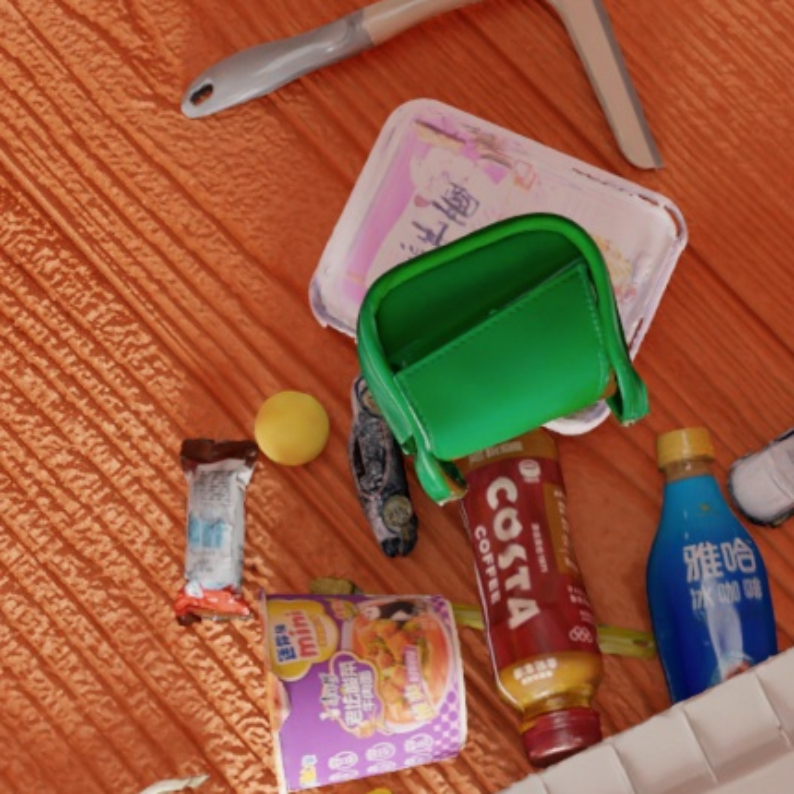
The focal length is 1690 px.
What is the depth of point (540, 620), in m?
0.848
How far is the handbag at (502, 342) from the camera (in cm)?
84.7
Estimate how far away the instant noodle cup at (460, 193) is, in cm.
91.1
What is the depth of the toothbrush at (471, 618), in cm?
91.1
